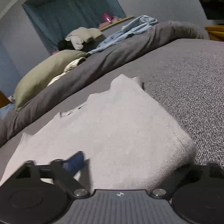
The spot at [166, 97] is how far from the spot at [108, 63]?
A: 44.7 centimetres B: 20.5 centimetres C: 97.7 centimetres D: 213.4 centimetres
A
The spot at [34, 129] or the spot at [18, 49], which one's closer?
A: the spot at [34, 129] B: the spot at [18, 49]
A
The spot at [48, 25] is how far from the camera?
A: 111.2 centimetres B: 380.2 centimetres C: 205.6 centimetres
C
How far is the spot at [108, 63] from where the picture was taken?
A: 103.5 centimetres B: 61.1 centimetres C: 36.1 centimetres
B
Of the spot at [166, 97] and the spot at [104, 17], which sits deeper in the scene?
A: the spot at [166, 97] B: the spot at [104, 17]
B
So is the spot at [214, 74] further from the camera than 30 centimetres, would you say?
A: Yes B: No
B
